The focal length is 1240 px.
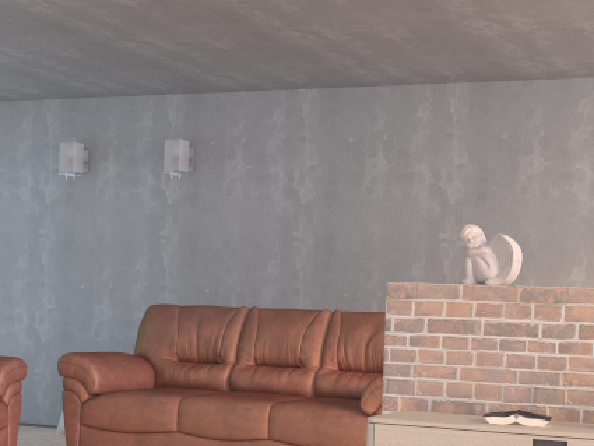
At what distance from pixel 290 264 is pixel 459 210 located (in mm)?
1249

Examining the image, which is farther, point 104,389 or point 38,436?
point 38,436

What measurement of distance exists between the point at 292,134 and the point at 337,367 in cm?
201

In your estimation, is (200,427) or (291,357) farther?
(291,357)

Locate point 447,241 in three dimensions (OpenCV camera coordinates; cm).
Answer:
(99, 12, 811)

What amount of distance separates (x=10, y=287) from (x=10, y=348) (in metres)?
0.47

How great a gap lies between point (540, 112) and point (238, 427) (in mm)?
2884

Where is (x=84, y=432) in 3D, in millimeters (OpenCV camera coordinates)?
(-1227, 1208, 7079)

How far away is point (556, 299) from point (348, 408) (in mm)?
2535

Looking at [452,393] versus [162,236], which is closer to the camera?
[452,393]

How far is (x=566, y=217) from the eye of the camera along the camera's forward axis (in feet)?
25.6

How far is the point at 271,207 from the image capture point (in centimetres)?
865

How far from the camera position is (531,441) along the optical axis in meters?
3.68

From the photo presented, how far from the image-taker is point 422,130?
8249 millimetres

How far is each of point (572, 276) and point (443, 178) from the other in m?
1.06

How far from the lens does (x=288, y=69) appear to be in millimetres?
7938

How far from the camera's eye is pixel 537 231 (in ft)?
25.9

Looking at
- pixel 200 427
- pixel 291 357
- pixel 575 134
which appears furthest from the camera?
pixel 575 134

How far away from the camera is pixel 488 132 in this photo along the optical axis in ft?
26.5

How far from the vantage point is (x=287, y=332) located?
292 inches

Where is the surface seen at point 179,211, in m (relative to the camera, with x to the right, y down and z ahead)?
(-0.84, -0.08, 8.94)

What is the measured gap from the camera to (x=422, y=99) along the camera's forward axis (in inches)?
325

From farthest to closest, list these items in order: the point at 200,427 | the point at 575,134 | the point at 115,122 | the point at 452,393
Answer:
the point at 115,122, the point at 575,134, the point at 200,427, the point at 452,393
